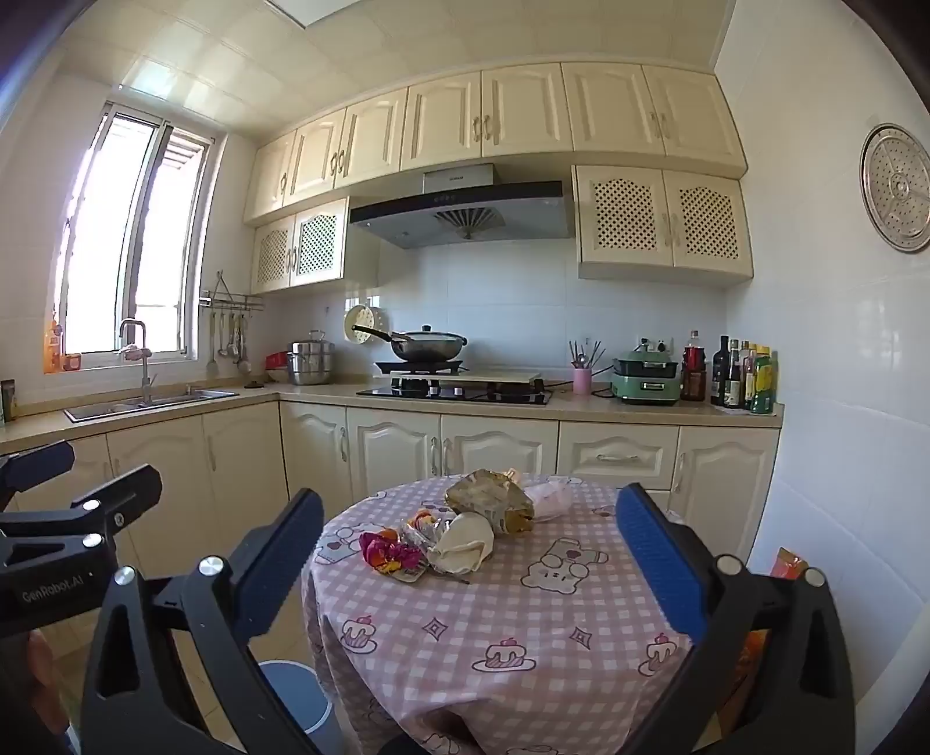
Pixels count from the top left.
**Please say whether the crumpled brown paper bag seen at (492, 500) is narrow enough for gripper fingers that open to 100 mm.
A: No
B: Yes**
B: Yes

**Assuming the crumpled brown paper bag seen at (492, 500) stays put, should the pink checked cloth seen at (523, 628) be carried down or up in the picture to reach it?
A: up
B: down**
A: up

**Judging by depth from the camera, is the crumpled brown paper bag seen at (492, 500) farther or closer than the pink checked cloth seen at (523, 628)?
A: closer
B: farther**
B: farther

